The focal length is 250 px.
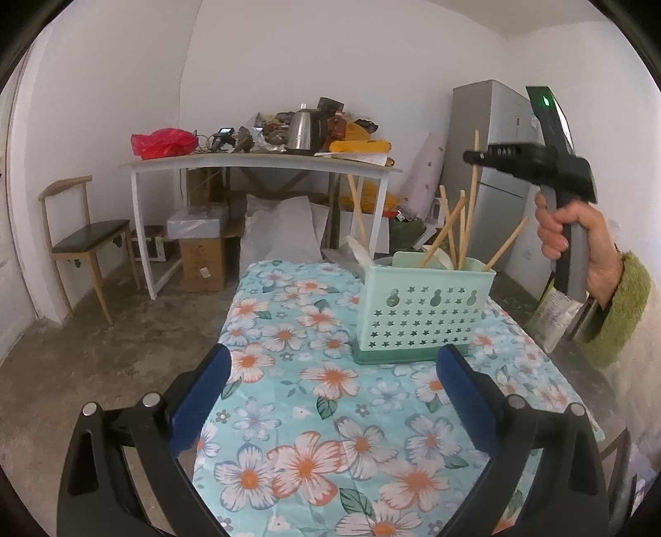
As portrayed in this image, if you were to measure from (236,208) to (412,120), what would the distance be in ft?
5.392

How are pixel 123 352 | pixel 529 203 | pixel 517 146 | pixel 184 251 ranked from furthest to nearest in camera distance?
pixel 529 203 > pixel 184 251 > pixel 123 352 > pixel 517 146

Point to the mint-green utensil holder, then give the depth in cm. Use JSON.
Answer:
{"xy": [426, 308], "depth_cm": 30.0}

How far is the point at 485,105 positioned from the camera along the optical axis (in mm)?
1297

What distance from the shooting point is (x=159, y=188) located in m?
1.651

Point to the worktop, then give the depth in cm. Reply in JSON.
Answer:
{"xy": [310, 413], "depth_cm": 23.6}

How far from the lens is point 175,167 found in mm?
806

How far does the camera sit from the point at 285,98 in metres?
1.679

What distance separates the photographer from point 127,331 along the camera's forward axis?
33.91 inches

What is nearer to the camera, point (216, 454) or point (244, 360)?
point (216, 454)

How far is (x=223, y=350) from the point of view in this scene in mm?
100

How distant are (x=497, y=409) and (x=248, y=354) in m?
0.289

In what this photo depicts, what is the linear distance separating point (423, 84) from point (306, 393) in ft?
8.029

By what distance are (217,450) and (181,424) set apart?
0.595ft

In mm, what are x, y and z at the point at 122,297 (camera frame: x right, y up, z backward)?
(-1138, -105, -1048)

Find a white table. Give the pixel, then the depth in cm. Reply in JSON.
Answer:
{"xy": [256, 162], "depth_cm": 83.4}

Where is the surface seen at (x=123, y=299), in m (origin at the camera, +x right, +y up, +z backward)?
(-1.124, -0.115, -1.038)

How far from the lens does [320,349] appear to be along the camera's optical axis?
1.091 ft

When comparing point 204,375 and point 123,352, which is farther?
point 123,352

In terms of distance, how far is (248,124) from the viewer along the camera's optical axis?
159.4 centimetres
